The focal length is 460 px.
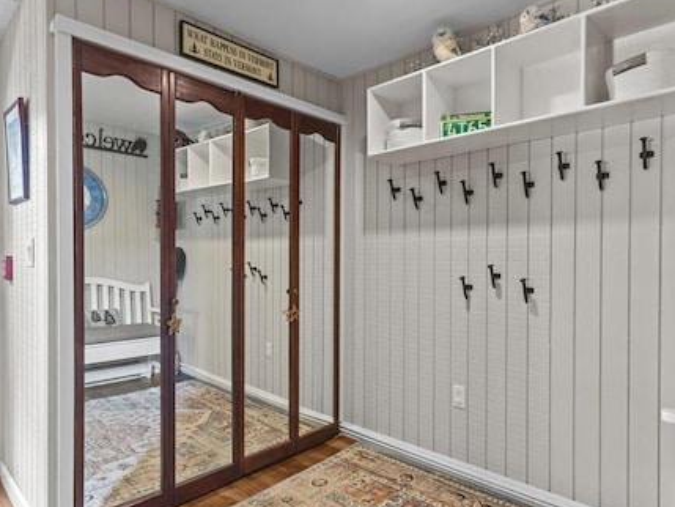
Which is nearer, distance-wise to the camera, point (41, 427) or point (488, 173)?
point (41, 427)

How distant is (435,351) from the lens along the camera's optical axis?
2.53m

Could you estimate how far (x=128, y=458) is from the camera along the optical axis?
80.9 inches

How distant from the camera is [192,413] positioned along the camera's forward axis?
2268 millimetres

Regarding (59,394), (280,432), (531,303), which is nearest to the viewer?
(59,394)

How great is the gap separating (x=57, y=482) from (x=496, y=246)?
214 centimetres

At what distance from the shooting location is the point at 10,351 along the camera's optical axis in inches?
92.2

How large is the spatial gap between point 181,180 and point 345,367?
5.14 ft

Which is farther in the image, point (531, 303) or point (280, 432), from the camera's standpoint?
point (280, 432)

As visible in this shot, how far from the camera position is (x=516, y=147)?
2.20 meters

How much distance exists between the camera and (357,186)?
2950mm

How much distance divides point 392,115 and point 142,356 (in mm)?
1820

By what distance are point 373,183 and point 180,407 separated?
1.65 m

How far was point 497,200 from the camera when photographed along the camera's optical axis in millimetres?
2280

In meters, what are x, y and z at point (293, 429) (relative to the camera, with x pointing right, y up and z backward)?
(-0.26, -1.05, -2.75)

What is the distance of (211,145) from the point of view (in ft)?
7.70

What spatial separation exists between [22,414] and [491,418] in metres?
2.21

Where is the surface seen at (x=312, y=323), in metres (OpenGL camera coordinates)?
(-0.15, -0.44, -2.89)

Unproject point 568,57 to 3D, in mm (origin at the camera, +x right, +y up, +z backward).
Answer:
(1011, 851, -2028)

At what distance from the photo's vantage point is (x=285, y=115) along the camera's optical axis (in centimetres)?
272

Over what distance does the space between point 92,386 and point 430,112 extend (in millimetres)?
1940

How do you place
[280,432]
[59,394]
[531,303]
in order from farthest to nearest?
[280,432]
[531,303]
[59,394]

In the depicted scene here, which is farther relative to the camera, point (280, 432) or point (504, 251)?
point (280, 432)
